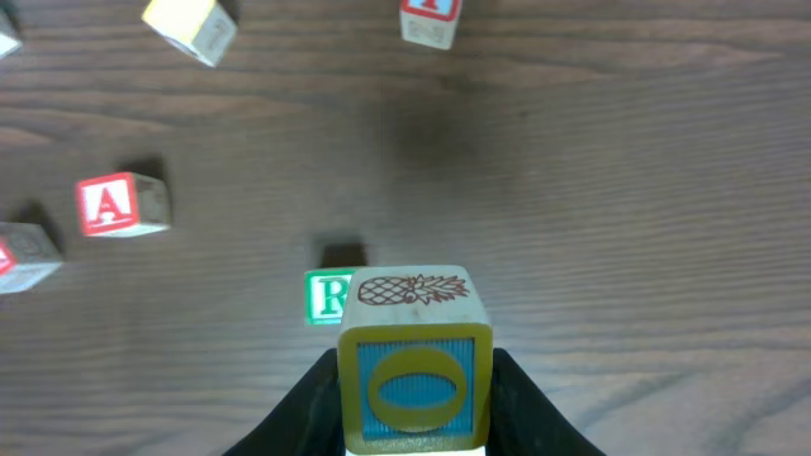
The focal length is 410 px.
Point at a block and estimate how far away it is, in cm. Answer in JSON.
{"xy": [415, 342], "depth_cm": 7.8}
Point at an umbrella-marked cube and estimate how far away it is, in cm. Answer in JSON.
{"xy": [423, 25], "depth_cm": 23.0}
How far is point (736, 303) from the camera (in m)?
0.24
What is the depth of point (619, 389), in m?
0.24
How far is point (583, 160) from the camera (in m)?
0.24
